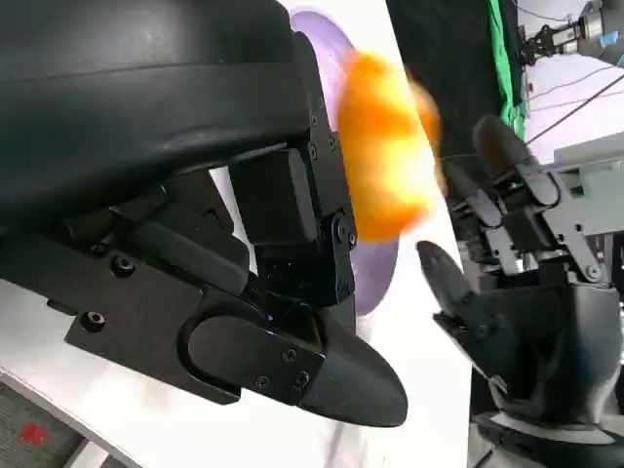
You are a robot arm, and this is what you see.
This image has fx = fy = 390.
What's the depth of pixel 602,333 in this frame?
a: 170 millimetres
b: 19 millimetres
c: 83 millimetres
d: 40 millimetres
a: 170 millimetres
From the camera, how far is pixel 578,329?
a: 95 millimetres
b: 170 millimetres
b: 170 millimetres
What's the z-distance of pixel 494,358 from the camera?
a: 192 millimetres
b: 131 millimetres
a: 192 millimetres
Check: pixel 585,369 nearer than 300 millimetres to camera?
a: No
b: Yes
b: Yes
